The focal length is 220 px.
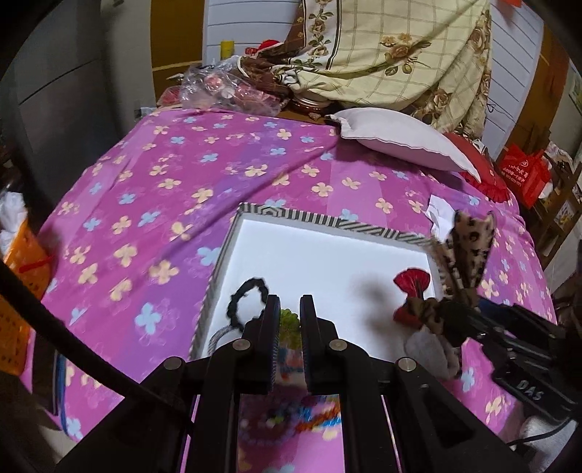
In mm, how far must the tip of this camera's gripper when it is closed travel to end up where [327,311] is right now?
158

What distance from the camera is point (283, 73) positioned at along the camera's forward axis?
657 mm

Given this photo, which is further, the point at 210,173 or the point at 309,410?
the point at 210,173

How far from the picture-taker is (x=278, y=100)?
696 millimetres

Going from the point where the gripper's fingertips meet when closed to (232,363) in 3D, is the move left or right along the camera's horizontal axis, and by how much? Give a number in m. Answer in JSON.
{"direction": "left", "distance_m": 0.019}

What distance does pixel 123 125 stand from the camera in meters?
1.082

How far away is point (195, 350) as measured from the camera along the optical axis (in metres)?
0.201

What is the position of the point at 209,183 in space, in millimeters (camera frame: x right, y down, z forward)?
(-157, -115, 397)

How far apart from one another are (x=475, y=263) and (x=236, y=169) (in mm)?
427

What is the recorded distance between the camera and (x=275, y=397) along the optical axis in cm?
20.2

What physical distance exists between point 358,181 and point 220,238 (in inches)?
12.25

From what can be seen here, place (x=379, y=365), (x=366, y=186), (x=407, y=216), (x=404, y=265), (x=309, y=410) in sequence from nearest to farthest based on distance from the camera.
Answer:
1. (x=379, y=365)
2. (x=309, y=410)
3. (x=404, y=265)
4. (x=407, y=216)
5. (x=366, y=186)

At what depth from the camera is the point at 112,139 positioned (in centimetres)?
101.3

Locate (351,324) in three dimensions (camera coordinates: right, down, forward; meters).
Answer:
(0.077, 0.103, 0.265)

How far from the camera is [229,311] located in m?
0.256

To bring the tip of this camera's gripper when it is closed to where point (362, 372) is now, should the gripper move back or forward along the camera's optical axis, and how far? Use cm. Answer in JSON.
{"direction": "back", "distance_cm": 7.1}

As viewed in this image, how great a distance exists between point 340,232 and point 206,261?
20.4 centimetres

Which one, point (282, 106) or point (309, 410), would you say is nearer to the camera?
point (309, 410)

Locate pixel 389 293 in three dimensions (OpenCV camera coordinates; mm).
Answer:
(142, 72, 297)

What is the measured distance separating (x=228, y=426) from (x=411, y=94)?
3.081 ft

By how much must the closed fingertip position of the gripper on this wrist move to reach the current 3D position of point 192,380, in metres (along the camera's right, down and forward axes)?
(-0.034, 0.012, -0.070)

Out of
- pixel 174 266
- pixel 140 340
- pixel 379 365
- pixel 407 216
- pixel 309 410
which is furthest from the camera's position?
pixel 407 216

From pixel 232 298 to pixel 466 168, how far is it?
2.038 ft

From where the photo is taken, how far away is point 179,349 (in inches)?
8.64

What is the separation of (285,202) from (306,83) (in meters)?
0.562

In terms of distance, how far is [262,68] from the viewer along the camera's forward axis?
0.674 metres
